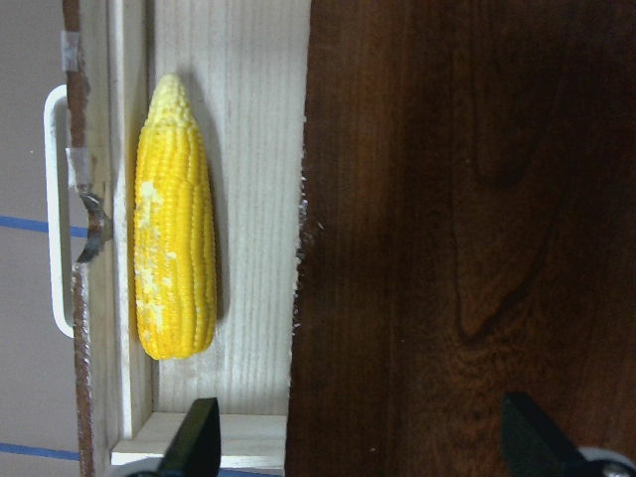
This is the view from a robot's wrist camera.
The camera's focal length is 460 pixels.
Prompt: Going 300 mm along the direction the fingers point: short of the white handle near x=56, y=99 still?
[A] No [B] Yes
Response: A

Prompt: Where does the white handle sit laterally compared with the fingertips?
[A] right 184 mm [B] left 184 mm
Response: B

